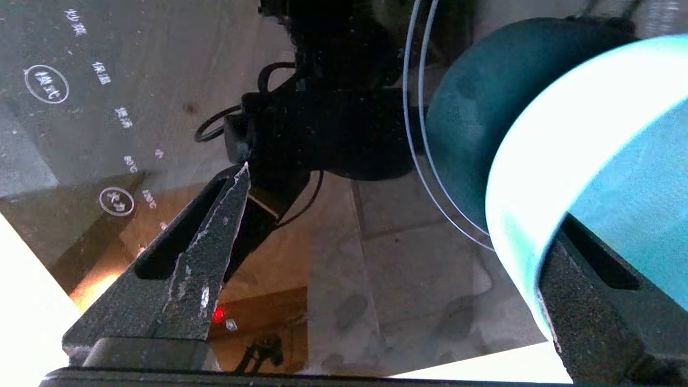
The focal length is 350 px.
<question>I want to know how far the point at (490, 256) is from the camera. Measure in cm.</question>
<answer>17.4 centimeters</answer>
<question>The point at (458, 359) closer than 10 centimeters to the lens? Answer yes or no.</question>
<answer>No</answer>
<question>I'm wondering how far the point at (16, 320) is from the point at (490, 256). Measure in cm.</question>
<answer>23.4 centimeters</answer>
